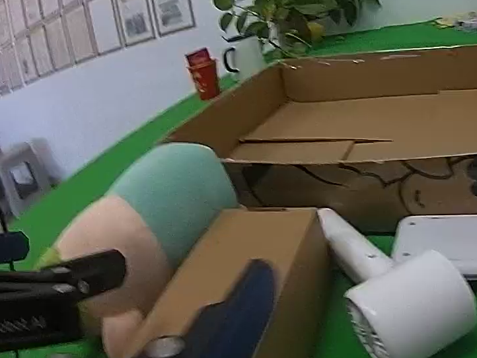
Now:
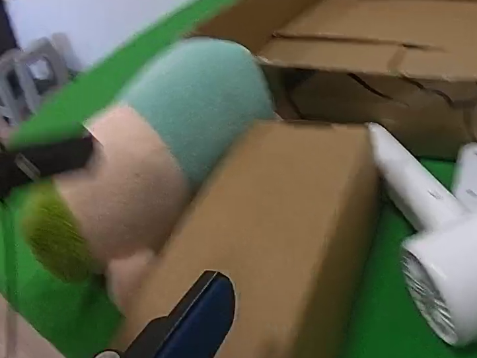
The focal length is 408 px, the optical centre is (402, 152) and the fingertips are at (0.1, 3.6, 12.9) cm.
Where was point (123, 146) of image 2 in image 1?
[113, 225]
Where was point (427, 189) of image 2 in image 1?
[365, 253]
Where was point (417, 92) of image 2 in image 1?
[355, 176]
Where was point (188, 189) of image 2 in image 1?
[167, 263]
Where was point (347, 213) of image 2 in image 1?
[298, 274]
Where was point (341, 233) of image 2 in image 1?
[294, 289]
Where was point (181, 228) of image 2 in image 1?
[163, 294]
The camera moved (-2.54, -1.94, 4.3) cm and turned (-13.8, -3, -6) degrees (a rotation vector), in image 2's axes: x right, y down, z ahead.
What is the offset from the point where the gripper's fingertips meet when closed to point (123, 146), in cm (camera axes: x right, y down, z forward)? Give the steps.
Same point in image 1: (113, 225)
Lens distortion: too large to triangulate
Depth ≈ 17.4 cm
Right of the camera ≈ -14.4 cm
Down from the camera ≈ -0.3 cm
From the fingertips = (right, down, depth) - fingertips = (-14.4, -0.3, 17.4) - (0.1, 3.6, 12.9) = (-14.5, -3.9, 4.5) cm
Between the fingers? no
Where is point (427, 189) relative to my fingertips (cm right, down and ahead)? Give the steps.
Same point in image 1: (365, 253)
Lens distortion: small
Without the rotation = (365, 253) rotated by (13.8, 3, 6) degrees = (382, 150)
Shift in x = 382 - 427 = -45 px
Pixels from centre = 382 - 402 = -20 px
Depth = (focal length · move right - pixels from centre · move ahead) / shift = (408 · (-2.54) - (-20) · 4.3) / (-45) = (-1036.32 - (-86)) / (-45) = -950.32 / (-45) = 21.1 cm
Right of the camera = (x - centre x) · depth / focal length = (427 - 402) · 21.1 / 408 = 1.3 cm
Down from the camera = (y - centre y) · depth / focal length = (189 - 152) · 21.1 / 408 = 1.9 cm
From the fingertips = (right, down, depth) - fingertips = (1.3, 1.9, 21.1) - (0.1, 3.6, 12.9) = (1.2, -1.7, 8.2) cm
Between the fingers? no
